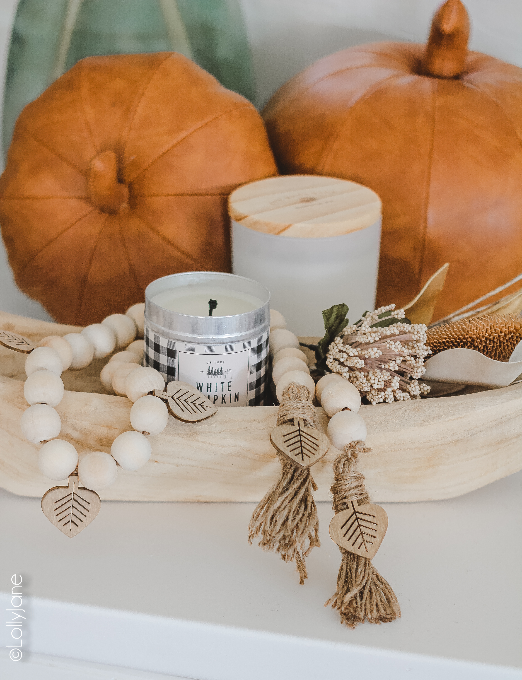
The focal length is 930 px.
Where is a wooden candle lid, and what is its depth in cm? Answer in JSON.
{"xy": [305, 206], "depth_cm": 64.4}
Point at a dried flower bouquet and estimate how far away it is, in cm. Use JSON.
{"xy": [382, 356], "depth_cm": 55.0}
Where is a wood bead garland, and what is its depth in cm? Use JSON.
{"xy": [51, 423], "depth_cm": 50.9}
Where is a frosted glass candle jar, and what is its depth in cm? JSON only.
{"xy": [308, 245], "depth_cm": 62.9}
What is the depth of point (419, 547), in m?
0.539
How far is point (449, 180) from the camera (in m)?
0.654
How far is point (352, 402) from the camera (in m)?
0.523
